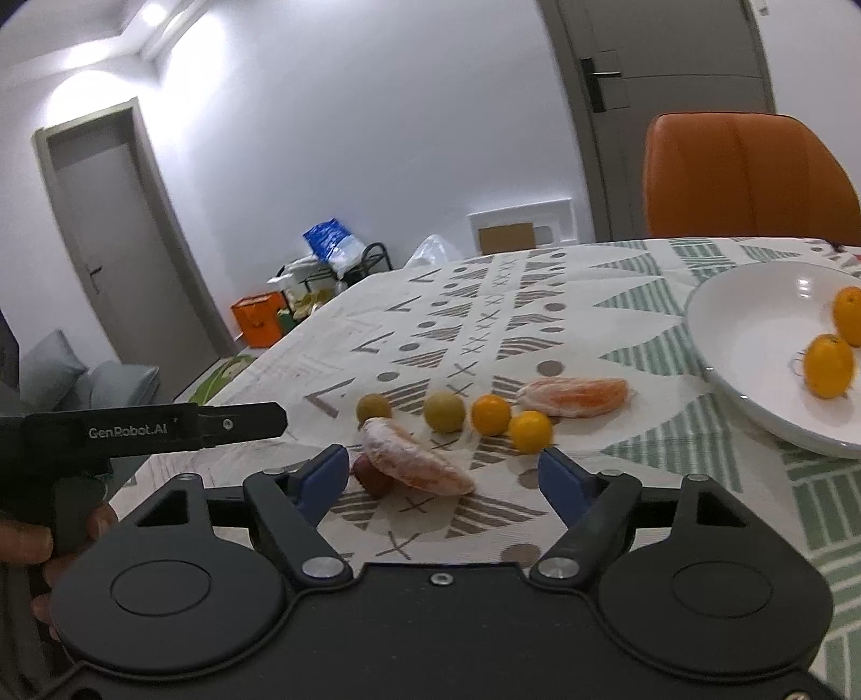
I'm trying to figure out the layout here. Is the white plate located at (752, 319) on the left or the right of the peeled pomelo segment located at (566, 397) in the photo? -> Right
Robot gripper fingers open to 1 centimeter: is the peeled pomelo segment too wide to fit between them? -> Yes
